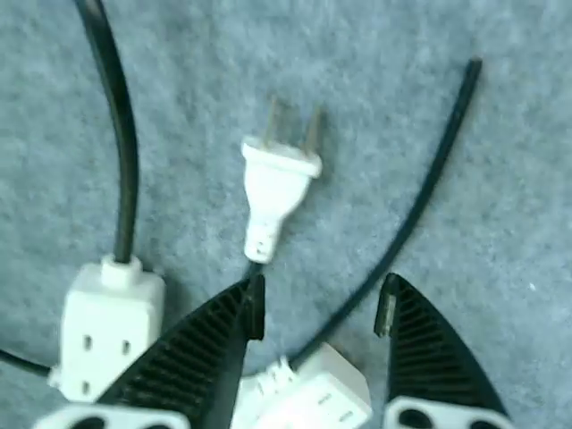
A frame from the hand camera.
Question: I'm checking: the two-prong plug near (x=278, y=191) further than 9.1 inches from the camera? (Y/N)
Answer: N.

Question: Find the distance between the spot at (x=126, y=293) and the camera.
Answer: Around 5 inches.

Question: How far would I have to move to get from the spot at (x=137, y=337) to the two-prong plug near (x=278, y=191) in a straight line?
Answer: Around 3 inches.

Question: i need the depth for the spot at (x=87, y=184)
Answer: Around 5 inches.

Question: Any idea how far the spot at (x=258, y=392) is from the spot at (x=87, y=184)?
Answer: Around 4 inches.

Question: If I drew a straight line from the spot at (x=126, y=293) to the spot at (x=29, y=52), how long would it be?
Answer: Around 3 inches.

